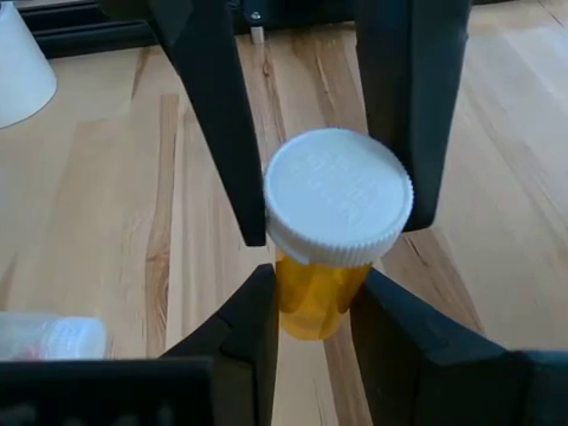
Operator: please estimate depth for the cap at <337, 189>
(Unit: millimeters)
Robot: ~69mm
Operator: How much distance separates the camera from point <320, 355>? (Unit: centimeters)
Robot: ~20.7cm
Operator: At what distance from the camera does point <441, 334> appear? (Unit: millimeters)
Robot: ~66mm
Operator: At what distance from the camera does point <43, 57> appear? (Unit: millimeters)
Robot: ~349mm
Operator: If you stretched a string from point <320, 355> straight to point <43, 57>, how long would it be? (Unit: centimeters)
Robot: ~35.7cm
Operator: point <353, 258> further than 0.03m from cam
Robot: Yes
